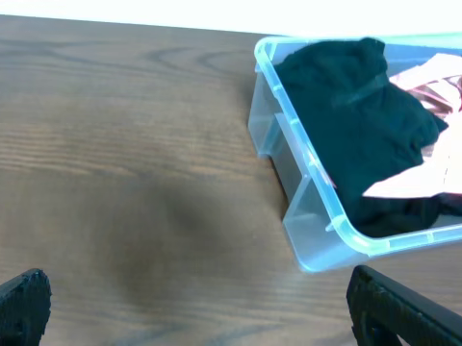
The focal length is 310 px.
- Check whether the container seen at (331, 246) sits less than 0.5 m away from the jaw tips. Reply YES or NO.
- YES
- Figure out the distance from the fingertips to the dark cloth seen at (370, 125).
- 0.288 m
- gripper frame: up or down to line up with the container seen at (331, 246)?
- down
